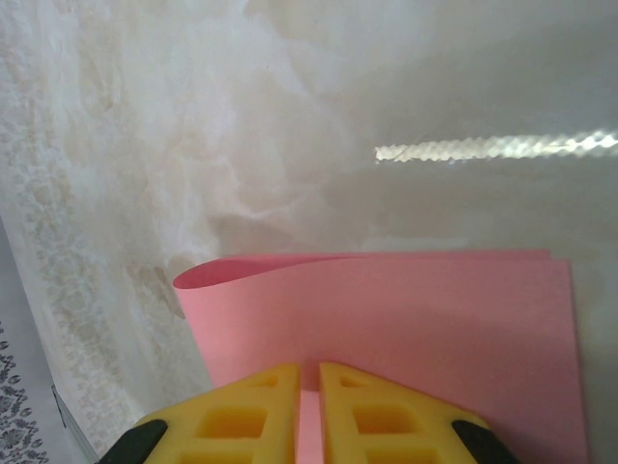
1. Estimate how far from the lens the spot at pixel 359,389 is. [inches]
2.9
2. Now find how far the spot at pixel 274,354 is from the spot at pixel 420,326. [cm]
4.6
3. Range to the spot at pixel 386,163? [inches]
2.6
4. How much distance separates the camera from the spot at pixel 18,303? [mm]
555
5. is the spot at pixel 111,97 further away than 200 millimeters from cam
No
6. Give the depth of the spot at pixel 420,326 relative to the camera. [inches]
2.8
